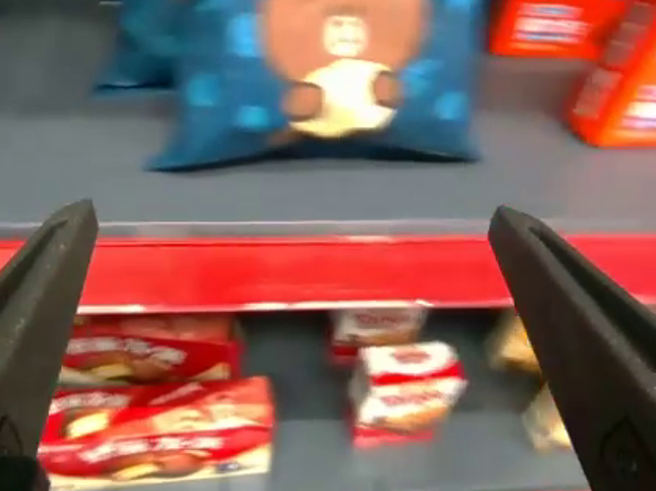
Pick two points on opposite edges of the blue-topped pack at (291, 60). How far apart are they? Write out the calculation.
Physical size ≈ 15.5 cm
Opposite edges: (181, 60), (475, 60)
Apparent size = 475 - 181 = 294 px
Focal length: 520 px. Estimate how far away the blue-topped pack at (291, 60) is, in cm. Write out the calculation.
Depth = focal length · physical size / apparent size = 520 · 15.5 / 294 = 27.4 cm
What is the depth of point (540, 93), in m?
0.38
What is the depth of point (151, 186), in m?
0.28
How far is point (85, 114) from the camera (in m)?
0.33
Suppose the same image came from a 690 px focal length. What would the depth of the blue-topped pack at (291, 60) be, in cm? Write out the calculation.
Depth = focal length · physical size / apparent size = 690 · 15.5 / 294 = 36.4 cm
